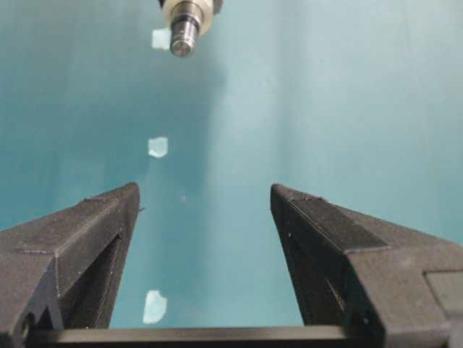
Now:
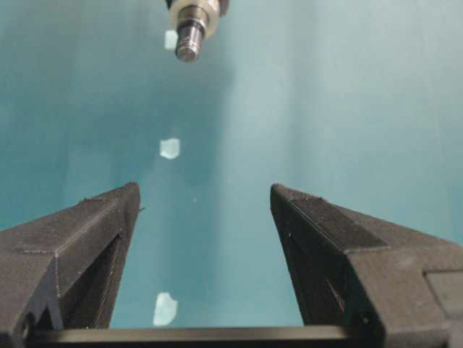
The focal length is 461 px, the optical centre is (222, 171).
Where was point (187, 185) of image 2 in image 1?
[177, 185]
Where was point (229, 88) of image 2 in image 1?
[219, 88]
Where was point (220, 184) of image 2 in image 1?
[210, 184]
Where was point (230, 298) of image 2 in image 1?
[220, 296]
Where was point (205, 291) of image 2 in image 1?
[195, 290]
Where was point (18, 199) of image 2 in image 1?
[10, 200]
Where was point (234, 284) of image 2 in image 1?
[223, 282]
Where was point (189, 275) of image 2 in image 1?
[180, 274]
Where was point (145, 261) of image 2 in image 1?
[135, 260]
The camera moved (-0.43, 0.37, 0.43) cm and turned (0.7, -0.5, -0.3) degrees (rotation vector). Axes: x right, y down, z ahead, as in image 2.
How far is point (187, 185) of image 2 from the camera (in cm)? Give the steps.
Match in image 1: (177, 185)
Lens distortion: small
Without the rotation = (177, 185) rotated by (-0.7, 0.5, 0.3) degrees = (181, 190)
Shift in x = 181 - 187 = -6 px, too small to triangulate
Depth by eye ≈ 29.0 cm
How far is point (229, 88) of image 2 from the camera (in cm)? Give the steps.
Match in image 1: (219, 88)
Lens distortion: small
Without the rotation = (219, 88) rotated by (-0.7, 0.5, 0.3) degrees = (223, 94)
Shift in x = 223 - 229 = -6 px, too small to triangulate
Depth by eye ≈ 32.2 cm
